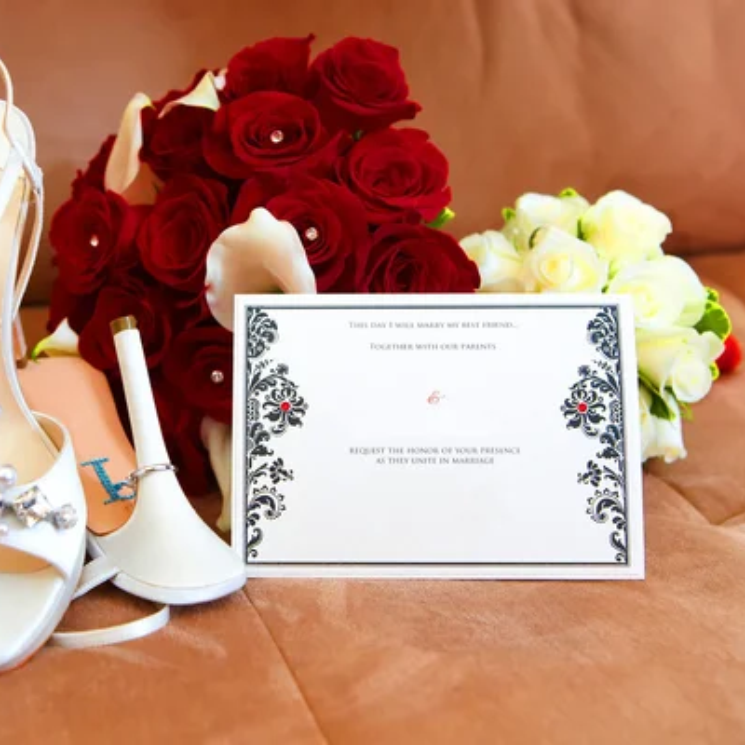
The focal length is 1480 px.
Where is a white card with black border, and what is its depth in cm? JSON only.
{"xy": [436, 436], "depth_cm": 63.7}
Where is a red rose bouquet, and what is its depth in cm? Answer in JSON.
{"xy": [250, 218], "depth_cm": 64.1}
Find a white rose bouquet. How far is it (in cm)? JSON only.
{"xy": [617, 269], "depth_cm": 73.3}
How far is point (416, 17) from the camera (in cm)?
88.2
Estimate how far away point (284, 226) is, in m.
0.637
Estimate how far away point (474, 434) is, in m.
0.638
